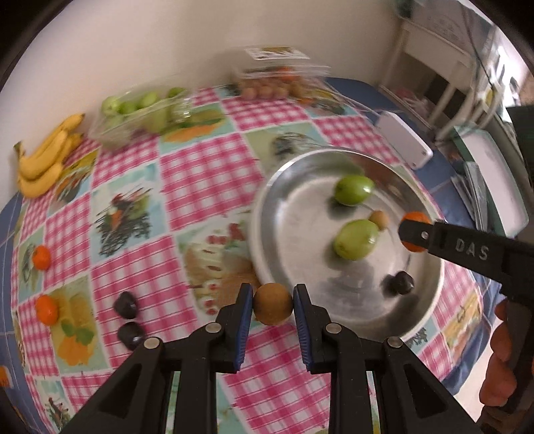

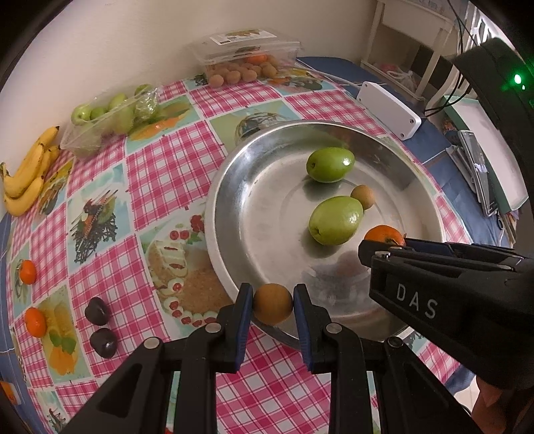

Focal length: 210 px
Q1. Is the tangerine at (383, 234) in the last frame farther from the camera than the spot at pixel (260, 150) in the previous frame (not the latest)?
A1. No.

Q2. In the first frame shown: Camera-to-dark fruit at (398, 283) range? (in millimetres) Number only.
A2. 182

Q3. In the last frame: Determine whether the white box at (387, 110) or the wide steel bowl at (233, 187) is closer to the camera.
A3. wide steel bowl

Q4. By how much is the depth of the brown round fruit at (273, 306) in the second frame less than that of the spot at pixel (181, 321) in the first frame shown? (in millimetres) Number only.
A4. 56

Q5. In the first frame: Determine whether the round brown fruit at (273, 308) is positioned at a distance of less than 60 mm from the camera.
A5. No.

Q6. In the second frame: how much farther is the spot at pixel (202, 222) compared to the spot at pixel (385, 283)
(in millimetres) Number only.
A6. 113

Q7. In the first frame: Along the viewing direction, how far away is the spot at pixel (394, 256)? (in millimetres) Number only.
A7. 210

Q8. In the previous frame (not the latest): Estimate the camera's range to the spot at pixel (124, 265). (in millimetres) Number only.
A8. 179

